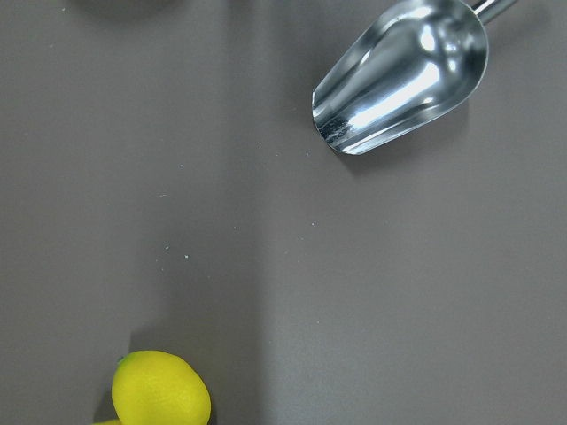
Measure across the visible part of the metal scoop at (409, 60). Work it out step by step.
Physical size ≈ 9.6 cm
Edge pixels: (373, 24), (455, 106)
Size in the image = √((455 − 373)² + (106 − 24)²) = 116 px
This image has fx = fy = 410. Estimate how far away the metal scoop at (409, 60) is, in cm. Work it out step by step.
Depth = focal length × physical size ÷ size in the image = 410 × 9.6 ÷ 116 = 33.9 cm
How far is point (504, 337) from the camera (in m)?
0.353
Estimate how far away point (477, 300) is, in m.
0.356
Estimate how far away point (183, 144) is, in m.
0.376
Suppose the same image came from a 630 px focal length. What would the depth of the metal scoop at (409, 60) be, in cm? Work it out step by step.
Depth = focal length × physical size ÷ size in the image = 630 × 9.6 ÷ 116 = 52.1 cm
